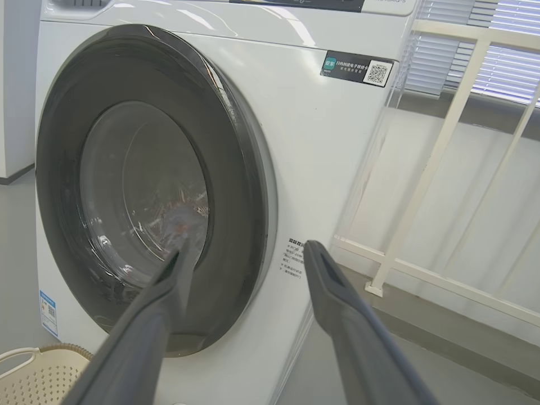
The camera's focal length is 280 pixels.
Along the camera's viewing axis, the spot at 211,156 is 30.7 cm out.
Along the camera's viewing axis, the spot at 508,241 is 93.9 cm out.
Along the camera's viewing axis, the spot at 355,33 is 26.6 cm out.
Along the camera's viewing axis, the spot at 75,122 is 41.9 cm out.
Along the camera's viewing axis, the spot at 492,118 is 90.4 cm out.
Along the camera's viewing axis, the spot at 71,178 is 46.0 cm out.
